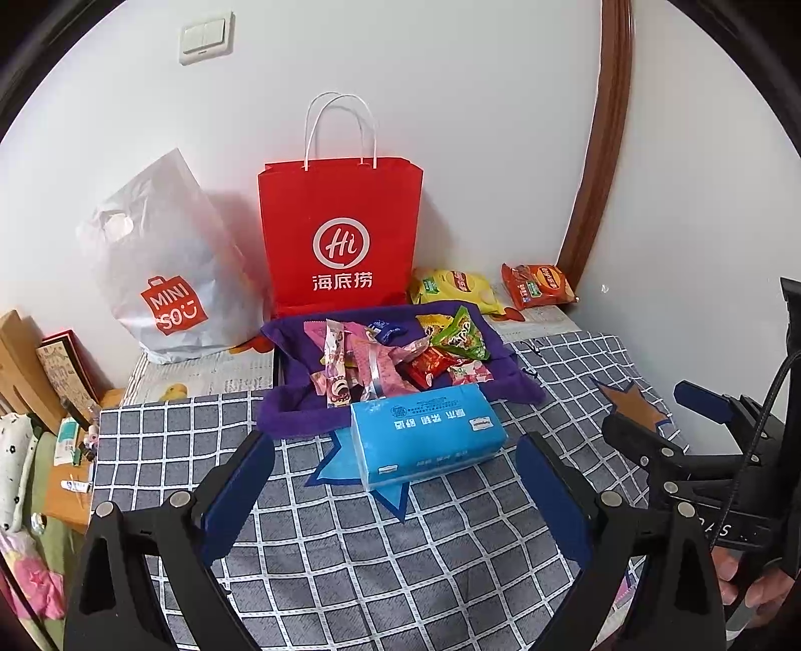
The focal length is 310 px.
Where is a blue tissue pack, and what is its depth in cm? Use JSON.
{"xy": [413, 437], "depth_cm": 29.8}
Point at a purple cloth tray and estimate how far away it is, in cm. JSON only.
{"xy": [301, 414], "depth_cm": 33.3}
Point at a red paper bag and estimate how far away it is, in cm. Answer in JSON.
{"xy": [338, 220], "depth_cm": 40.7}
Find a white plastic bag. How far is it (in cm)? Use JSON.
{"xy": [162, 256], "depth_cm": 30.6}
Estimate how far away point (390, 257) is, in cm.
46.7
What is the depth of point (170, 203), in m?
0.270
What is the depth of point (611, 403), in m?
0.410
